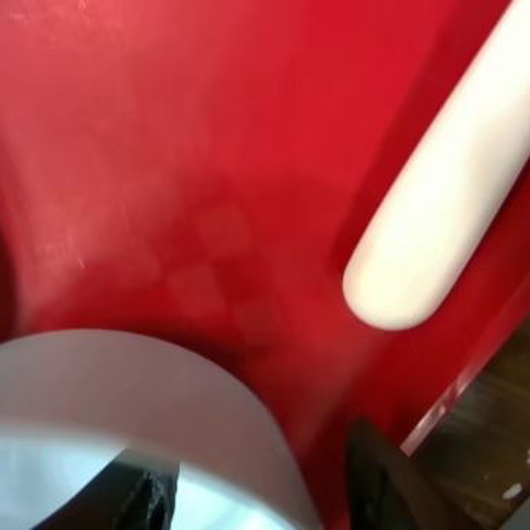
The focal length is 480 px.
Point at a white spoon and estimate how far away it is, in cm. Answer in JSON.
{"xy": [480, 162], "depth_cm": 9.0}
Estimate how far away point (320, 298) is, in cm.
11.4
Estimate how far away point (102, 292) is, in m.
0.122
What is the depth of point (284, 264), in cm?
11.2
